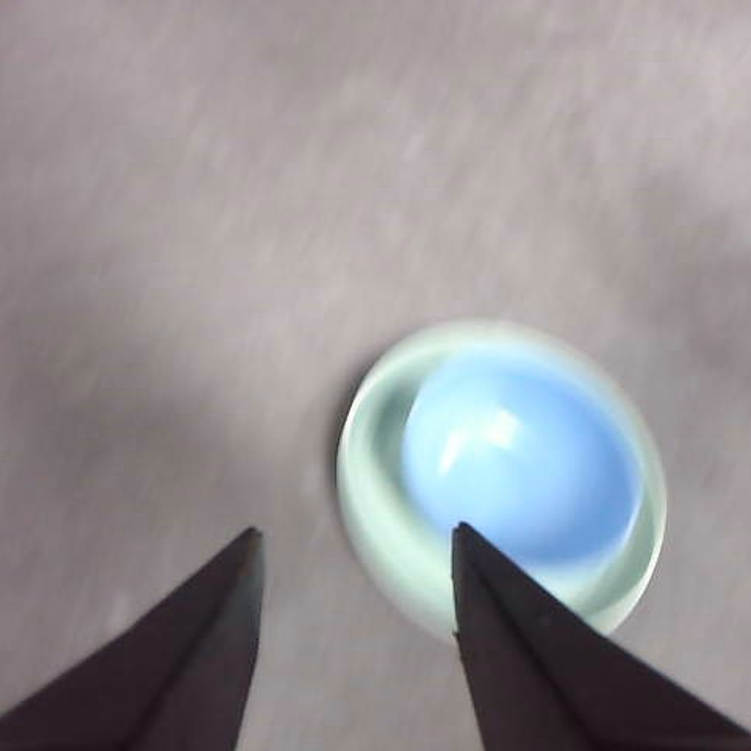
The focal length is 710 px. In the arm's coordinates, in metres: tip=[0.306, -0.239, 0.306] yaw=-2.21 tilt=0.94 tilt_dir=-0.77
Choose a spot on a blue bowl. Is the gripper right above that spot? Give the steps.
Blue bowl: at (517, 452)
Going straight down, the gripper lands at: (267, 737)
Error right in the image ≈ 0.144 m
Error up in the image ≈ 0.160 m
Image right, in the arm's axes = (cos(yaw), sin(yaw)) = (cos(-2.21), sin(-2.21)) = (-0.597, -0.803)
Image up, in the arm's axes = (-sin(yaw), cos(yaw)) = (0.803, -0.597)
Move = error right * image right + error up * image up = 0.144 * (-0.597, -0.803) + 0.160 * (0.803, -0.597) = (0.043, -0.211) m
Goal = tip + move = (0.306, -0.239) + (0.043, -0.211) = (0.349, -0.450) m
Distance to move = sqrt(0.043^2 + (-0.211)^2) = 0.215 m
Lined up (within 0.02 m)? 0.215 >= 0.02, so no
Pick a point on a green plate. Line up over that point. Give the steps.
Green plate: at (406, 556)
Going straight down, the gripper lands at: (267, 737)
Error right in the image ≈ 0.070 m
Error up in the image ≈ 0.091 m
Image right, in the arm's axes = (cos(yaw), sin(yaw)) = (cos(-2.21), sin(-2.21)) = (-0.597, -0.803)
Image up, in the arm's axes = (-sin(yaw), cos(yaw)) = (0.803, -0.597)
Move = error right * image right + error up * image up = 0.070 * (-0.597, -0.803) + 0.091 * (0.803, -0.597) = (0.031, -0.111) m
Goal = tip + move = (0.306, -0.239) + (0.031, -0.111) = (0.337, -0.350) m
Distance to move = sqrt(0.031^2 + (-0.111)^2) = 0.115 m
Lined up before the move (within 0.02 m)? 0.115 >= 0.02, so no
